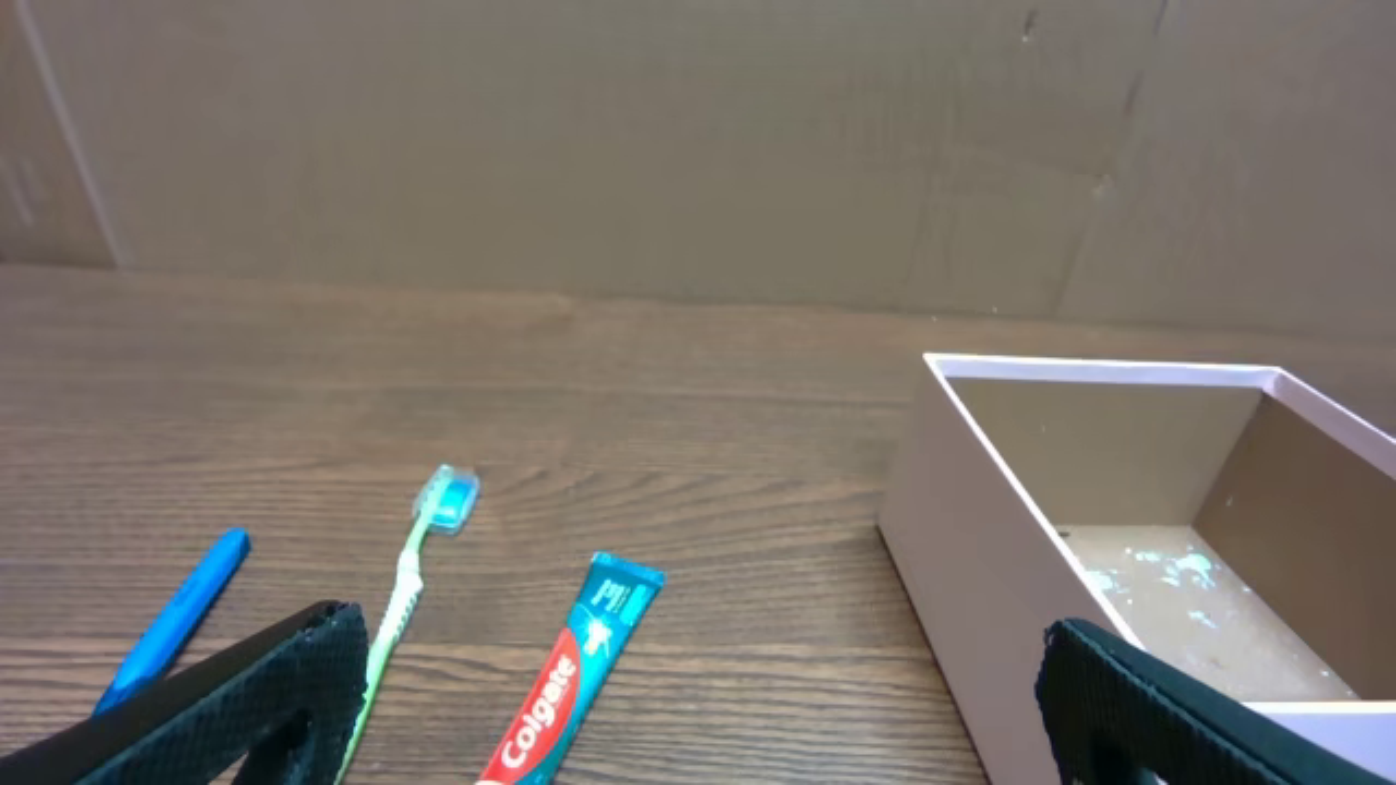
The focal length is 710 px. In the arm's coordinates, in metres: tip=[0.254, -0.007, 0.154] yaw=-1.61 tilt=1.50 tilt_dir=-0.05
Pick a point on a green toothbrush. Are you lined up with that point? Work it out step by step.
Green toothbrush: at (448, 493)
Where the gripper would land if lowered vertically: below the picture
Error right in the picture: about -0.113 m
Error up in the picture: about 0.219 m
Picture right, in the arm's axes = (cos(yaw), sin(yaw)) = (cos(-1.61), sin(-1.61)) = (-0.039, -0.999)
Picture up, in the arm's axes = (-sin(yaw), cos(yaw)) = (0.999, -0.039)
Move = error right * picture right + error up * picture up = -0.113 * (-0.039, -0.999) + 0.219 * (0.999, -0.039) = (0.223, 0.104) m
New position = tip + move = (0.254, -0.007) + (0.223, 0.104) = (0.477, 0.097) m
Distance to move = sqrt(0.223^2 + 0.104^2) = 0.246 m
Lined up (within 0.02 m)? 0.246 >= 0.02, so no
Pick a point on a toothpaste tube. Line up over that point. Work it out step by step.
Toothpaste tube: at (622, 585)
Where the gripper would land if lowered vertically: below the picture
Error right in the picture: about -0.019 m
Error up in the picture: about 0.163 m
Picture right, in the arm's axes = (cos(yaw), sin(yaw)) = (cos(-1.61), sin(-1.61)) = (-0.039, -0.999)
Picture up, in the arm's axes = (-sin(yaw), cos(yaw)) = (0.999, -0.039)
Move = error right * picture right + error up * picture up = -0.019 * (-0.039, -0.999) + 0.163 * (0.999, -0.039) = (0.164, 0.013) m
New position = tip + move = (0.254, -0.007) + (0.164, 0.013) = (0.418, 0.006) m
Distance to move = sqrt(0.164^2 + 0.013^2) = 0.165 m
Lined up to begin with (within 0.02 m)? 0.165 >= 0.02, so no
